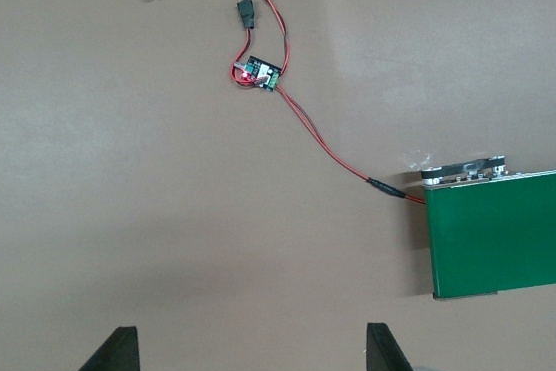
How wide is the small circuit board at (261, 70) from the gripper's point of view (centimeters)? 3.4 cm.
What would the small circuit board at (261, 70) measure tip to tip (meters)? 0.050 m.
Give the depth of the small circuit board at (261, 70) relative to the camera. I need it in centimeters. 54.2 cm.
